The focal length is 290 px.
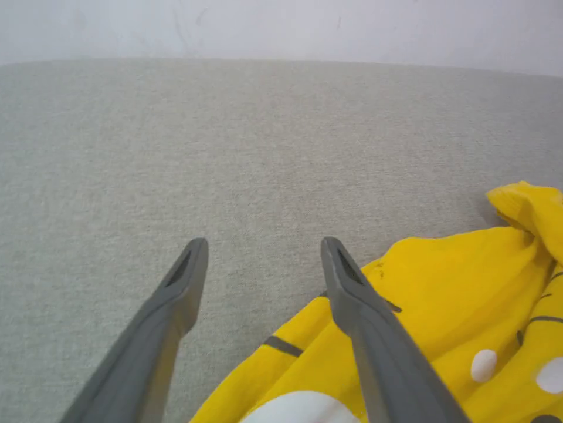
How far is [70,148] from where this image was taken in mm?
233

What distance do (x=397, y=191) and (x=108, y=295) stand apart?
0.225 metres

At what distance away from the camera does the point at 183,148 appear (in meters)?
0.244

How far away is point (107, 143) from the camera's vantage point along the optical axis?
0.792 ft

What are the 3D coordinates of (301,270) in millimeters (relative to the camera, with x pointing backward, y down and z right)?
(-193, 39, 13)

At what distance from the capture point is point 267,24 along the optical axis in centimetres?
46.3

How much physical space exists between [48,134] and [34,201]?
77 mm

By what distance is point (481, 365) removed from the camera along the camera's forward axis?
0.146 meters

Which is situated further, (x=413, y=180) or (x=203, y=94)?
(x=203, y=94)

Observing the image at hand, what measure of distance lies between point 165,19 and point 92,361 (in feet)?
1.562

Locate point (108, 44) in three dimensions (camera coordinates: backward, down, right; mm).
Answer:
(-444, -271, -282)

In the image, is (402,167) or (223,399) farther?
(402,167)

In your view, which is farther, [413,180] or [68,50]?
[68,50]

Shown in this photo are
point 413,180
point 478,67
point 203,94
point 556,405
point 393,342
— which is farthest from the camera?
point 478,67

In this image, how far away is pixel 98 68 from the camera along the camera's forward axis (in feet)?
1.042

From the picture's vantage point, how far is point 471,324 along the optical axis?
0.159 m

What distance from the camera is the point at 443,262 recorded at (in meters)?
0.184

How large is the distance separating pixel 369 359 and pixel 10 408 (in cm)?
18.8

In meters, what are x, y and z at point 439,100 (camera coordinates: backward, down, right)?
(-0.356, -0.138, 0.197)

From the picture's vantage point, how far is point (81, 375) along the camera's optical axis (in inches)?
5.88

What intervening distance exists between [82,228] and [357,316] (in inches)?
7.70

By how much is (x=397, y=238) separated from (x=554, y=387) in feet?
0.371

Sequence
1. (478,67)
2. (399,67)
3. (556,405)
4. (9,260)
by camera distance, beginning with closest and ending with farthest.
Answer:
(556,405), (9,260), (399,67), (478,67)
